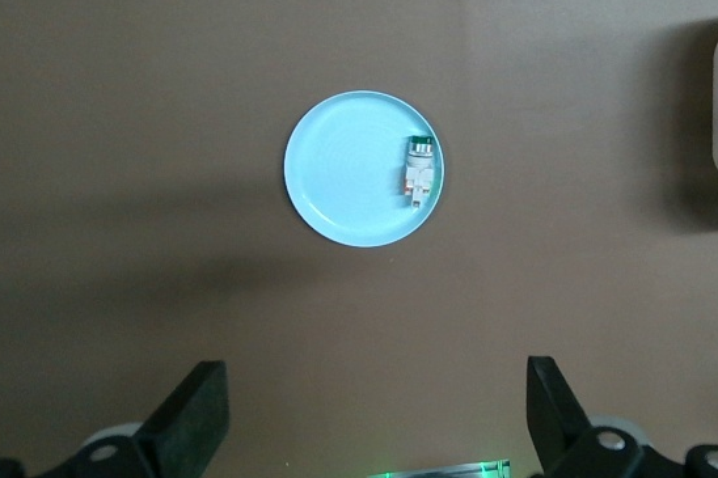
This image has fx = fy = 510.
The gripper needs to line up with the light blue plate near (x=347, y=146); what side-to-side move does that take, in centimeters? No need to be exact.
6 left

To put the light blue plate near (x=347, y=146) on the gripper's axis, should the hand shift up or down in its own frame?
up

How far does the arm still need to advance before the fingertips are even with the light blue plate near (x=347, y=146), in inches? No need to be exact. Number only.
17

